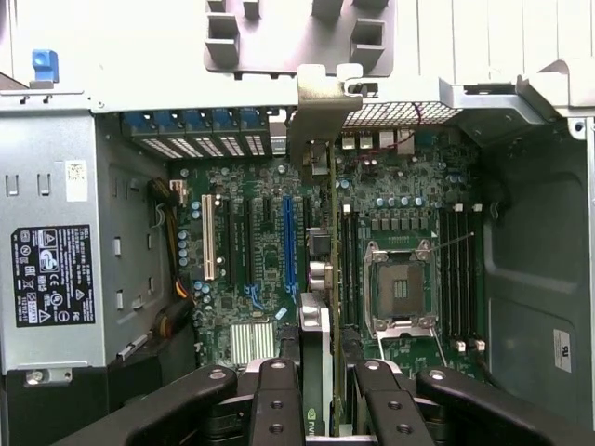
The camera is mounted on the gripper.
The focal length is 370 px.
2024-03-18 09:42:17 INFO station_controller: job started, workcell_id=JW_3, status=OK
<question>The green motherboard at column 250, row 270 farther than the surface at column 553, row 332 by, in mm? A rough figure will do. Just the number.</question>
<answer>86</answer>
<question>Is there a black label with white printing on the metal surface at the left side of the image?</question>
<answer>Yes, there is.</answer>
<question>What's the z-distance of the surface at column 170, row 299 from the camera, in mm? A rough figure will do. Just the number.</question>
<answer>364</answer>
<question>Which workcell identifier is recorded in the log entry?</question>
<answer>JW_3</answer>
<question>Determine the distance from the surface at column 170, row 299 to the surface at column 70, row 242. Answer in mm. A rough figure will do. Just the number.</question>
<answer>147</answer>
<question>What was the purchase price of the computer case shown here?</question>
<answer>The photograph cannot show that.</answer>
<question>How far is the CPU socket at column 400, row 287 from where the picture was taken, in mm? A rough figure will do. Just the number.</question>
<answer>384</answer>
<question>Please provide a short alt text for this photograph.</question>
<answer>A robot gripper holds a graphics card upright above the open interior of a desktop computer.</answer>
